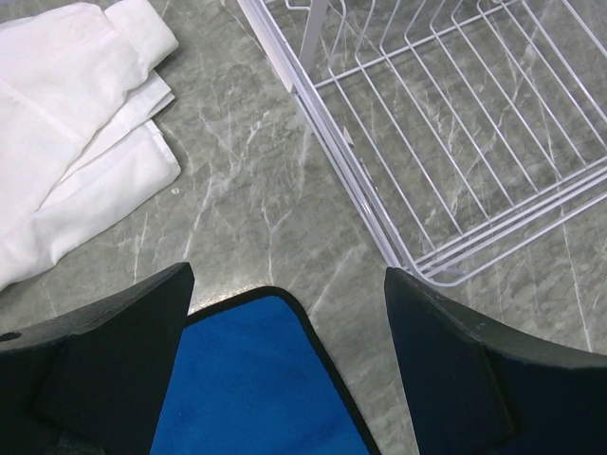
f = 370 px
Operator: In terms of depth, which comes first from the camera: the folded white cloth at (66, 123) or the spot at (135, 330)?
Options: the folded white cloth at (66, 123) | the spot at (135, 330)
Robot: the spot at (135, 330)
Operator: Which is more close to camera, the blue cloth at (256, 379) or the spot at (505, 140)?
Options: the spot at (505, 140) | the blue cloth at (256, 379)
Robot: the blue cloth at (256, 379)
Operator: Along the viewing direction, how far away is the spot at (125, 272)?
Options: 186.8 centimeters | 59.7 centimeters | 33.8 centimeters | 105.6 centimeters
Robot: 33.8 centimeters
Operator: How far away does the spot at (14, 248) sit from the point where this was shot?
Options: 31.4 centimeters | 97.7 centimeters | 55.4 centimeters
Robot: 31.4 centimeters
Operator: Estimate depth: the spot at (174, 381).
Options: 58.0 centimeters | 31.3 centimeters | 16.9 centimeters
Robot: 31.3 centimeters
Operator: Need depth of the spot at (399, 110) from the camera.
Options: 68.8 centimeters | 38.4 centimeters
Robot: 38.4 centimeters
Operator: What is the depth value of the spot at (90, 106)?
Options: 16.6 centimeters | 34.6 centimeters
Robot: 34.6 centimeters
